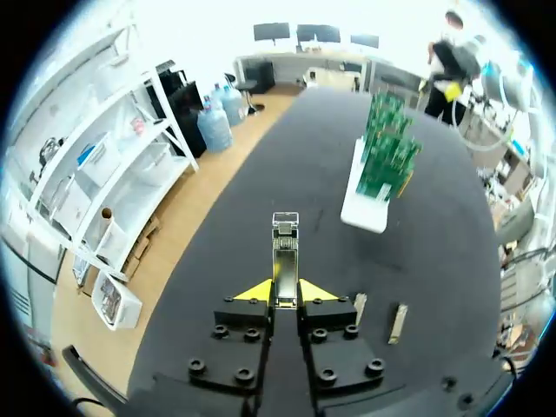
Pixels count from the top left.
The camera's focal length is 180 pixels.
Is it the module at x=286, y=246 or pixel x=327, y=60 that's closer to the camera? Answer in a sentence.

Of the module at x=286, y=246 and pixel x=327, y=60, nearest the camera position is the module at x=286, y=246.

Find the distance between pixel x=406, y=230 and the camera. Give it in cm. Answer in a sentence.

Looking through the camera, pixel x=406, y=230 is about 26.8 cm away.

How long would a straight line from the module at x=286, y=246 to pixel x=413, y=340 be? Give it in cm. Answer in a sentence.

In the real scene, the module at x=286, y=246 and pixel x=413, y=340 are separated by 25.7 cm, point to point.

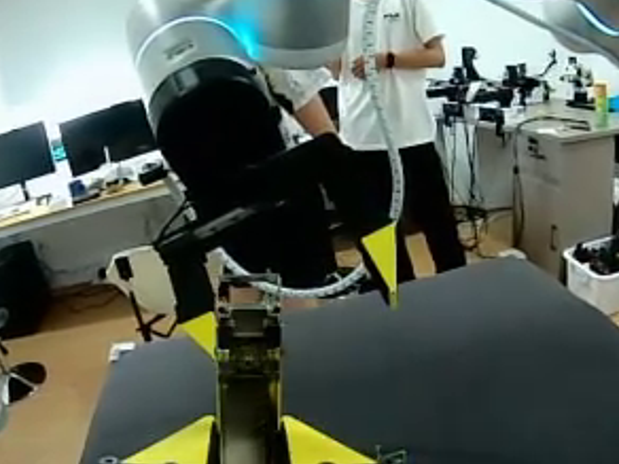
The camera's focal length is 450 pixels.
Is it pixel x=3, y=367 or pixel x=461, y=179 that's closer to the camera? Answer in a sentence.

Of pixel x=3, y=367 and pixel x=461, y=179, nearest the camera position is pixel x=3, y=367.

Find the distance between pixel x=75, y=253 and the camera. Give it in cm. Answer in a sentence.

Looking through the camera, pixel x=75, y=253 is about 281.0 cm away.

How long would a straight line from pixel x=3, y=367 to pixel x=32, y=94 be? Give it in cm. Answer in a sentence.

In the real scene, pixel x=3, y=367 and pixel x=32, y=94 are separated by 181.2 cm, point to point.

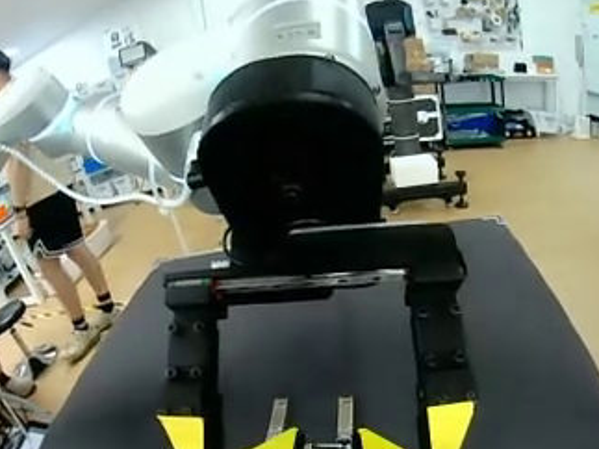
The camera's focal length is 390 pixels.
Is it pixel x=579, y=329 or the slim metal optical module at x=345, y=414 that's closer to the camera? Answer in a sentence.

Of pixel x=579, y=329 and the slim metal optical module at x=345, y=414, nearest the camera position is the slim metal optical module at x=345, y=414.

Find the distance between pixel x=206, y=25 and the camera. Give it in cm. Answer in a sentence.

Looking through the camera, pixel x=206, y=25 is about 338.3 cm away.

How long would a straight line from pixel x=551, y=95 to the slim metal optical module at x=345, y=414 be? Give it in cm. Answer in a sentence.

In the real scene, pixel x=551, y=95 and the slim metal optical module at x=345, y=414 are separated by 389.8 cm, point to point.

